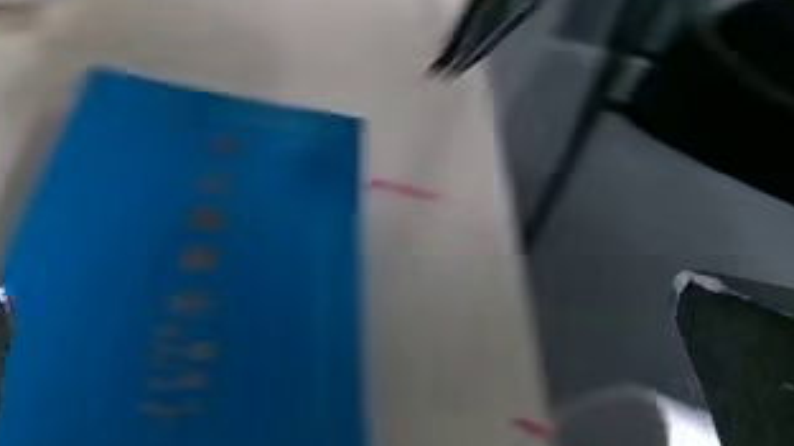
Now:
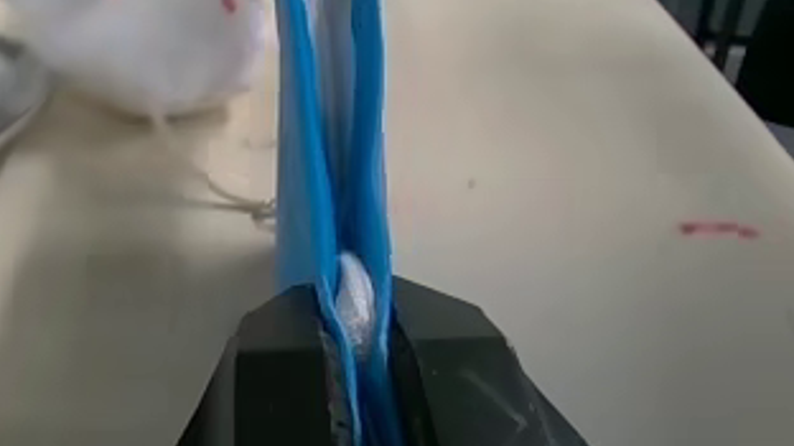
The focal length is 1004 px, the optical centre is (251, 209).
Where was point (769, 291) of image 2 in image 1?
[417, 248]
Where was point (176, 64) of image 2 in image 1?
out of view
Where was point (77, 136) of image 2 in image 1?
out of view
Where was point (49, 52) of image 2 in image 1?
out of view
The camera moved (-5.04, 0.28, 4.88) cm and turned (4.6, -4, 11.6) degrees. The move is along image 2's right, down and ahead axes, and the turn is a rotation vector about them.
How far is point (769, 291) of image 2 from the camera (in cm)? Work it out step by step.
In image 1: (417, 248)
Lens distortion: small
Corrected for the turn = (417, 248) rotated by (-4.6, 4, -11.6) degrees = (503, 288)
Disparity in x = 503 − 769 = -266 px
Pixels from centre = 503 − 251 = 252 px
Depth = (focal length × move right − pixels from centre × move ahead) ÷ disparity = (1004 × (-5.04) − 252 × 4.88) ÷ (-266) = (-5060.16 − 1229.76) ÷ (-266) = -6289.92 ÷ (-266) = 23.6 cm
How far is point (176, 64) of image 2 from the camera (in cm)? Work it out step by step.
In image 1: out of view, so can't triangulate
Estimated depth ≈ 28.5 cm
